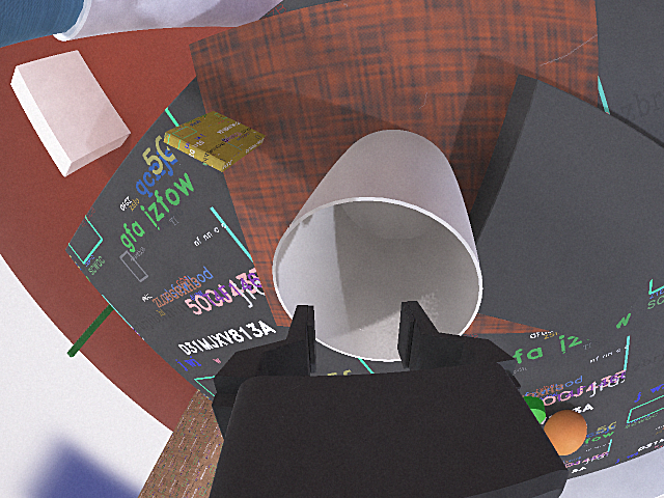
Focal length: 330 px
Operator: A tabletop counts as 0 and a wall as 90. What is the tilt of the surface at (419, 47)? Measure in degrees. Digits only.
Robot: 0
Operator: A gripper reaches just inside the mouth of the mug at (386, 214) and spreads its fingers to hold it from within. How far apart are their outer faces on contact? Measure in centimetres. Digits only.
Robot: 9.3
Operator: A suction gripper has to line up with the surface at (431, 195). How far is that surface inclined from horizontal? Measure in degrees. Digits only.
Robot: 90
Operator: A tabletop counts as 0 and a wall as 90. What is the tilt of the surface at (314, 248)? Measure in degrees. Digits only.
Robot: 89
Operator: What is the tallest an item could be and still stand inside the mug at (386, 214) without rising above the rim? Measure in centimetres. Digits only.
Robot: 11.7
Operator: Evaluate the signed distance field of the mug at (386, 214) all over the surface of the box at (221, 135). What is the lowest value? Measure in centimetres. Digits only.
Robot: 5.9
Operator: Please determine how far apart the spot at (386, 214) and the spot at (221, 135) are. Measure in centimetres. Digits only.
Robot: 13.6
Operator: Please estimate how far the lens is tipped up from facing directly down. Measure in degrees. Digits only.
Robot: 37
